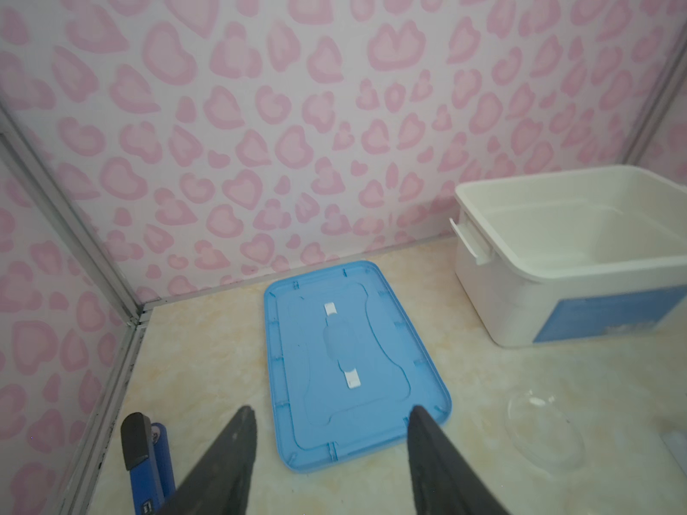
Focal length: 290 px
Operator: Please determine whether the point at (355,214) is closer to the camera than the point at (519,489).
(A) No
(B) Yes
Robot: (A) No
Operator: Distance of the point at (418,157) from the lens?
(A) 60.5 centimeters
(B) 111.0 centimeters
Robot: (A) 60.5 centimeters
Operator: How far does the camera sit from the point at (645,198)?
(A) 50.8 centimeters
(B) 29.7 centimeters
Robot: (A) 50.8 centimeters
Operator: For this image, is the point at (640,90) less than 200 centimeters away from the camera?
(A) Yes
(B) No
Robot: (A) Yes
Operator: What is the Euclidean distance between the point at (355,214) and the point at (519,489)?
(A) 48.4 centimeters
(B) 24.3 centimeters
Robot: (A) 48.4 centimeters
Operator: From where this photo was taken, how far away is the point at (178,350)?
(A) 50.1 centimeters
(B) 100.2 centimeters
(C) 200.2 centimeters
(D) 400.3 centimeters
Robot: (A) 50.1 centimeters
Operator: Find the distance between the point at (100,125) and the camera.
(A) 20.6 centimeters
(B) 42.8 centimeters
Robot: (B) 42.8 centimeters
